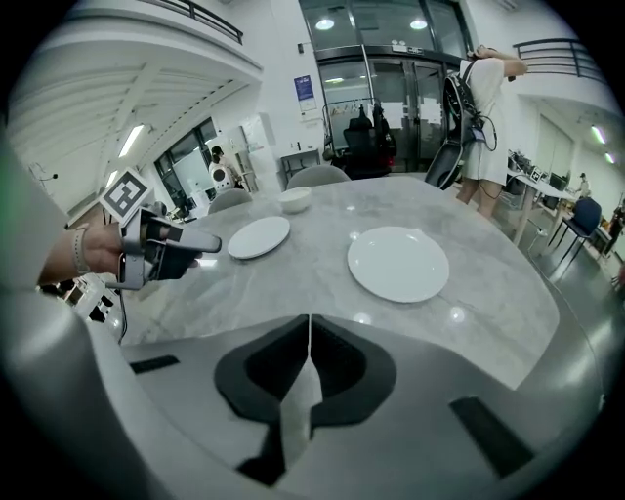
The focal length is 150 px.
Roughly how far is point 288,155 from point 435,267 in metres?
3.202

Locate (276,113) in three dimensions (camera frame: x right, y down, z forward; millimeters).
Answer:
(-691, -2592, 2320)

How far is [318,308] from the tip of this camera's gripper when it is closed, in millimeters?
88

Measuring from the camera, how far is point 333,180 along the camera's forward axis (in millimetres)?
652

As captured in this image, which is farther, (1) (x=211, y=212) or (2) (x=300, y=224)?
(1) (x=211, y=212)

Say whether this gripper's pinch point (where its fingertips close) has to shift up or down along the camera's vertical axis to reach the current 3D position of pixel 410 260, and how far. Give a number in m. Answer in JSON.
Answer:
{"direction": "up", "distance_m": 0.029}

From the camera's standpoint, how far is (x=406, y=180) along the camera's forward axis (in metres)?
0.486

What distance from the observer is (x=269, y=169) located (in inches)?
105.80

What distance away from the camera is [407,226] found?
276mm

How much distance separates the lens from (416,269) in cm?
19.0

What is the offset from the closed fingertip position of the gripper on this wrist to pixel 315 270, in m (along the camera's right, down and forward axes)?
(0.014, -0.010, 0.132)

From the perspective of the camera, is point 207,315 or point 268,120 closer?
point 207,315

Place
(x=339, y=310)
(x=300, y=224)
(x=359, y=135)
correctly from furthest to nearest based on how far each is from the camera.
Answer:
(x=359, y=135)
(x=300, y=224)
(x=339, y=310)

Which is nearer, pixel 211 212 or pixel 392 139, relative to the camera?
pixel 211 212

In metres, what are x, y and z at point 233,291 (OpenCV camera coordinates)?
(-0.137, 0.082, 0.236)

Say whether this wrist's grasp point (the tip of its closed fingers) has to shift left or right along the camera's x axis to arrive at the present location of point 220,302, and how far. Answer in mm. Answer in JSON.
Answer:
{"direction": "left", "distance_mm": 151}

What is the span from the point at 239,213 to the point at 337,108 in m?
3.054

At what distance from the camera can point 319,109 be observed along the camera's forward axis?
7.310ft

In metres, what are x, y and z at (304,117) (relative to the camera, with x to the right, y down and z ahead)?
(-0.147, -2.458, 2.342)

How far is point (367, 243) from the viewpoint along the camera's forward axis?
25.2cm

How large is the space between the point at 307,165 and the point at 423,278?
3185mm

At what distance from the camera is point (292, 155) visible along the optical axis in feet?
8.935

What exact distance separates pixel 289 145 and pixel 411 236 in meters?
3.247

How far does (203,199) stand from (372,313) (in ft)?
16.024

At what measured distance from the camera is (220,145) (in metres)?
2.480

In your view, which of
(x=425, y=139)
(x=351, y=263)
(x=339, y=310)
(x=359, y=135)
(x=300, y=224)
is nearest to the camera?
(x=339, y=310)

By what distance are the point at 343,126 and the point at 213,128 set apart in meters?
3.135
